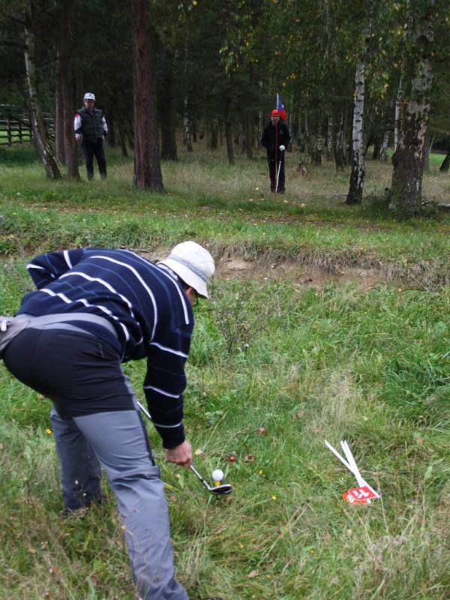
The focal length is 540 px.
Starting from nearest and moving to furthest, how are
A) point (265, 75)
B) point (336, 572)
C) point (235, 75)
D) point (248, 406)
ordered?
point (336, 572) < point (248, 406) < point (265, 75) < point (235, 75)

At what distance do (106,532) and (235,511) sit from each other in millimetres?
701

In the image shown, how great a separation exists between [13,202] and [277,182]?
546cm

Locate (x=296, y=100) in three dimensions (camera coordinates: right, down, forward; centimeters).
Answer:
(143, -400, 1081)

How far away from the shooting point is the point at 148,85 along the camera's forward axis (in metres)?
10.2

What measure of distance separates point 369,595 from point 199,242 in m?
5.00

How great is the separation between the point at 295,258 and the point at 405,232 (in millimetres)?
2272

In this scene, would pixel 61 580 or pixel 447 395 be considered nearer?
pixel 61 580

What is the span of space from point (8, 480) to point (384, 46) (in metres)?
6.89

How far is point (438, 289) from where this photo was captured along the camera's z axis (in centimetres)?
593

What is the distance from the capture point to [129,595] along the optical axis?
7.25 feet

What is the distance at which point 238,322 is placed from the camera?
4922mm

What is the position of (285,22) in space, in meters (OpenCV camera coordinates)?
(1.01, -4.64, 9.01)

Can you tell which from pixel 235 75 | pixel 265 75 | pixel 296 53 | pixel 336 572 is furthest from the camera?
pixel 235 75

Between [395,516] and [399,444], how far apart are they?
0.82m

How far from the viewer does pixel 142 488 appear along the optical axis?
202cm

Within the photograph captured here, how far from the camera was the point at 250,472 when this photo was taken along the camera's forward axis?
3227 mm

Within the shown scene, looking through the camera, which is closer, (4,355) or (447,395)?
(4,355)

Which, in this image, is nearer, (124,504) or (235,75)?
(124,504)

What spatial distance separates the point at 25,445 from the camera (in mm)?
3209

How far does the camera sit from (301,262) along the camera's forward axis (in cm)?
654

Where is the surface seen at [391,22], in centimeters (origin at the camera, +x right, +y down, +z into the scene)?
(218, -363, 705)

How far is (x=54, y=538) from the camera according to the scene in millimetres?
2359
